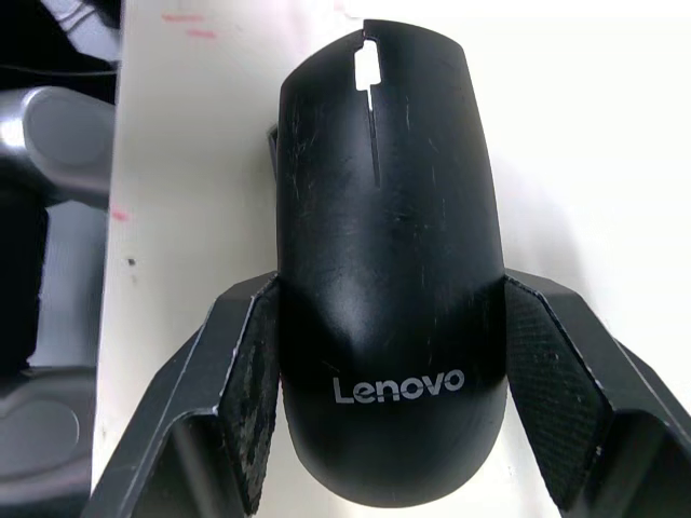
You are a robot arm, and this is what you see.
[INFO] lens-to-surface at (307, 75) distance: 103 mm
[INFO] far object the surface at (534, 405) vs the surface at (465, 148): the surface at (465, 148)
[INFO] sensor-to-surface at (278, 290) distance: 93 mm
[INFO] the surface at (463, 438) depth from viewpoint: 82 mm
[INFO] lens-to-surface at (487, 412) distance: 85 mm
[INFO] the surface at (542, 311) distance from viewpoint: 70 mm
